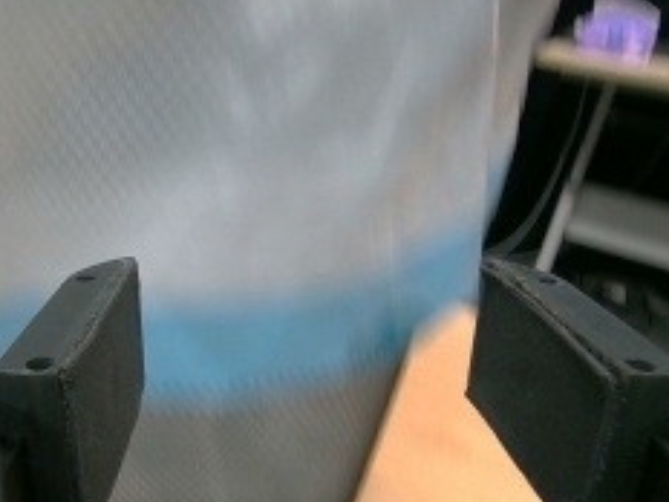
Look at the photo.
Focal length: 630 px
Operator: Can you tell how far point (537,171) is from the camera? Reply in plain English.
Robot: The scene depth at point (537,171) is 1985 mm.
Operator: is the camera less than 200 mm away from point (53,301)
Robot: Yes
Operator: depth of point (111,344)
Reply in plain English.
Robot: Relative to the camera, point (111,344) sits at a depth of 81 mm.
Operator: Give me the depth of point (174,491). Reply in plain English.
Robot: Relative to the camera, point (174,491) sits at a depth of 213 mm.
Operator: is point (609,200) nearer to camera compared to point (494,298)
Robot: No
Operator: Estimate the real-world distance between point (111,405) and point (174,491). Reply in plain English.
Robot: The estimated distance from point (174,491) to point (111,405) is 150 mm.
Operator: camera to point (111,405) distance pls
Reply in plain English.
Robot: The distance between the camera and point (111,405) comes out to 80 mm.
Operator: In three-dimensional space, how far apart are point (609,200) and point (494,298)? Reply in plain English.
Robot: As the crow flies, point (609,200) to point (494,298) is 1900 mm.
